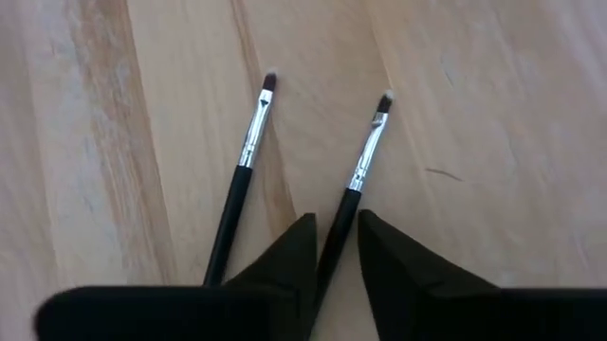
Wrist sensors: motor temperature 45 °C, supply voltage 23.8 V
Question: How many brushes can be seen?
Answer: Two brushes

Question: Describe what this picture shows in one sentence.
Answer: Two thin brushes with black handles and silver metal collars lie on a light wooden surface, with a dark gripper at the bottom edge.

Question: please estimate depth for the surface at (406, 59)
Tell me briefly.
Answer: Maybe 93 mm.

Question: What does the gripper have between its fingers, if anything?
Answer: A thin black-handled brush

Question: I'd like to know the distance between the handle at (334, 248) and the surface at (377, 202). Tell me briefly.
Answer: Approximately 19 mm.

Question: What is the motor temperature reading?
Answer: The motor temperature is 45 °C.

